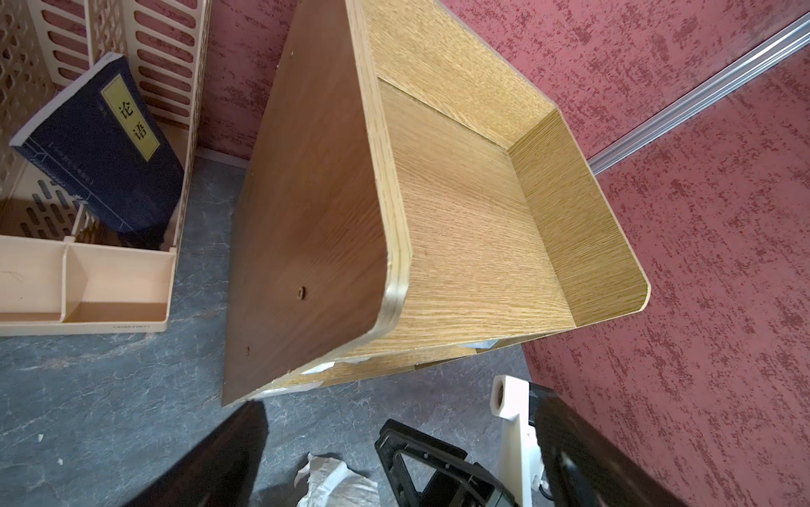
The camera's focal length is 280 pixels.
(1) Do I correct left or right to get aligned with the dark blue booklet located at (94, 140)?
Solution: My answer: left.
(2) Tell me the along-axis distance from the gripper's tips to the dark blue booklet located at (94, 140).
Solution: Roughly 23.7 centimeters.
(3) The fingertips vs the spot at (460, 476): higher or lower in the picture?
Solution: In the picture, the fingertips appear higher than the spot at (460, 476).
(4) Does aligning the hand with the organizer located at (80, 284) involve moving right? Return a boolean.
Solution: false
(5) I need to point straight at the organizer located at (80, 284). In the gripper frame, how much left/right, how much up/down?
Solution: The gripper should go 35.2 centimeters left and 8.2 centimeters down.
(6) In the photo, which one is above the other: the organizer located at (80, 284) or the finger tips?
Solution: In the photo, the organizer located at (80, 284) is above the finger tips.
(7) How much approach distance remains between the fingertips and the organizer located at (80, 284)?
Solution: Something like 20.0 centimeters.
